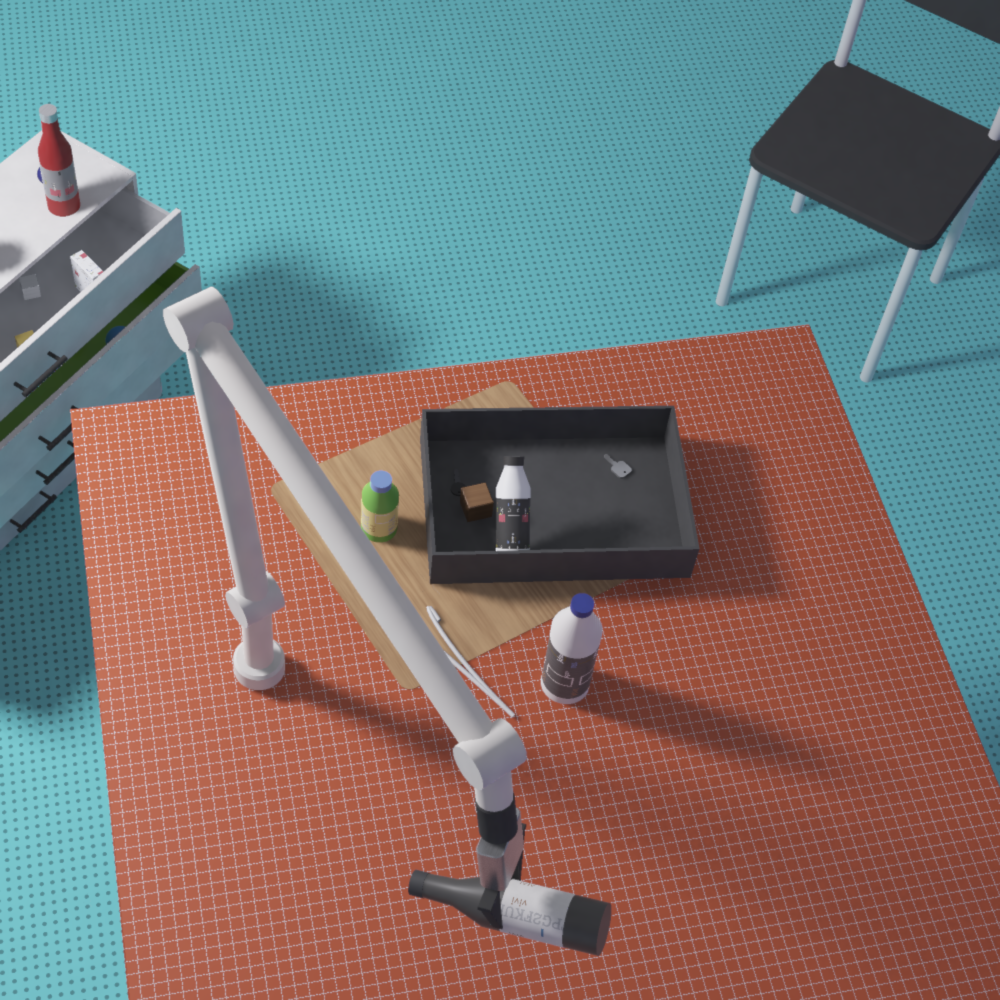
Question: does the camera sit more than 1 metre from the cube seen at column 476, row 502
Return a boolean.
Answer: true

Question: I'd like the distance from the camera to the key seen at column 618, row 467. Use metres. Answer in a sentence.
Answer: The depth of the key seen at column 618, row 467 is 2.66 metres.

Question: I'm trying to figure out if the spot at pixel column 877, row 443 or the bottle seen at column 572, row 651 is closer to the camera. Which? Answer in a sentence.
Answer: Of the spot at pixel column 877, row 443 and the bottle seen at column 572, row 651, nearest the camera position is the bottle seen at column 572, row 651.

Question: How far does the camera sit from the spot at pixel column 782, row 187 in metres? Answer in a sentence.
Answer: The camera is separated from the spot at pixel column 782, row 187 by 4.36 metres.

